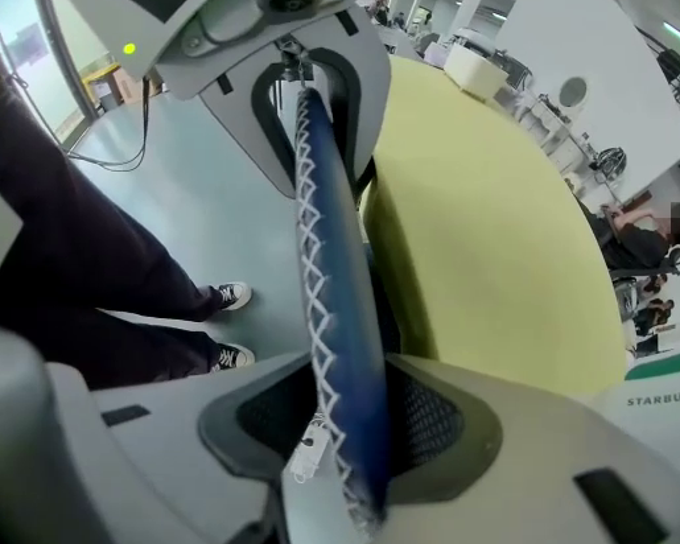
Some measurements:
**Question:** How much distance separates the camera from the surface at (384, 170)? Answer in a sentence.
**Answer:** That's 216 millimeters.

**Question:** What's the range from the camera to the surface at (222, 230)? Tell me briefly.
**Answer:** Depth: 1005 millimeters.

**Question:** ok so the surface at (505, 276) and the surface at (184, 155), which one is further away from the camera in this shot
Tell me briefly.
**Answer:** Looks like the surface at (184, 155).

